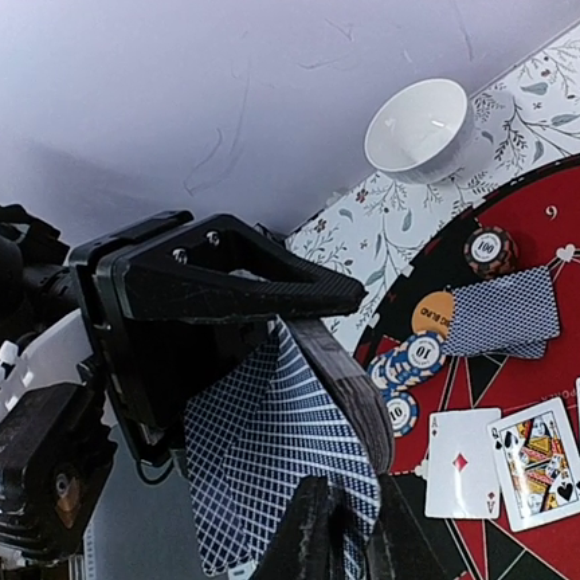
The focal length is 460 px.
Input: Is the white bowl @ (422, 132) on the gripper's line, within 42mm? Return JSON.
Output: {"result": false}
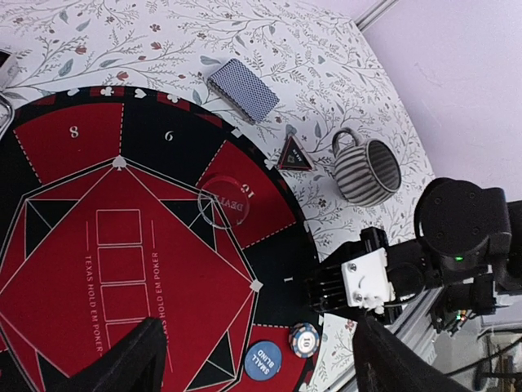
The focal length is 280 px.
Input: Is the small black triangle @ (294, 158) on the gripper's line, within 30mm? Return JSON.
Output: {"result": false}
